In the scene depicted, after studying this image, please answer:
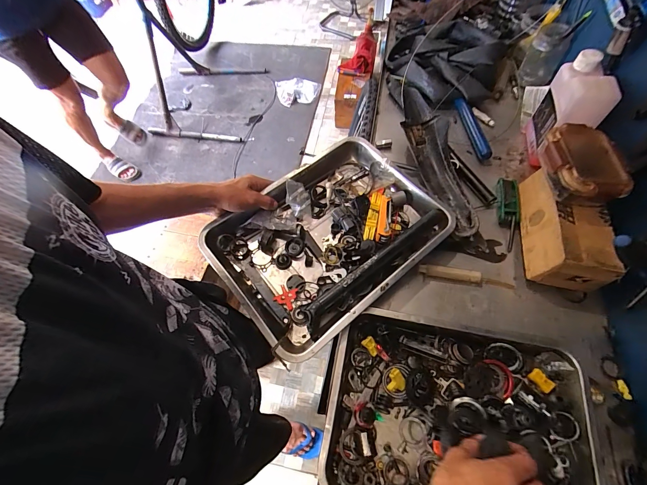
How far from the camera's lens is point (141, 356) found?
0.246m

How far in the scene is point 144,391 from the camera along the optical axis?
0.766 ft

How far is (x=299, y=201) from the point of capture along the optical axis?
578 mm

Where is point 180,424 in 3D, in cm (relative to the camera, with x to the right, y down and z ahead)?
(-12.9, 16.3, 26.9)

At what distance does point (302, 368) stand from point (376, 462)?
903mm

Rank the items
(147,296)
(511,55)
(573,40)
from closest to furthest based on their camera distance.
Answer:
(147,296)
(573,40)
(511,55)

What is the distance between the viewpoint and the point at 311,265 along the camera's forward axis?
556 millimetres

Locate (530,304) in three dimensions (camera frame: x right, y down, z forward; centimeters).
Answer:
(35.4, 10.6, 51.3)

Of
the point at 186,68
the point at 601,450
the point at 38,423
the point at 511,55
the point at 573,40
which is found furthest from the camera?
the point at 186,68

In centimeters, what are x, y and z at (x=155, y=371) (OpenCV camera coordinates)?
(-14.3, 10.9, 25.5)

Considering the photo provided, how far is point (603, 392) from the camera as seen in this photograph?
0.440m

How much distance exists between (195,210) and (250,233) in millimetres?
108

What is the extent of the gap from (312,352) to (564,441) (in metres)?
0.362

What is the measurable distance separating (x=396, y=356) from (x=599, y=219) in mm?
395

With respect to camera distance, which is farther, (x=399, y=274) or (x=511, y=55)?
(x=511, y=55)

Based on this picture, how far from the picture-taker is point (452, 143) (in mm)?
675

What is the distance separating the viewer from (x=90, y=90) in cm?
178.2

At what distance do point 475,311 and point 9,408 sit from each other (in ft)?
1.831

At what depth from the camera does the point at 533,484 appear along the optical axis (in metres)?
0.337

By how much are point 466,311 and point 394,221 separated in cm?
20.4

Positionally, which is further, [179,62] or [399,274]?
[179,62]

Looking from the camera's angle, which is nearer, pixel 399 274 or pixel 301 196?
pixel 399 274

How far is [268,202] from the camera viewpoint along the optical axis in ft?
1.826
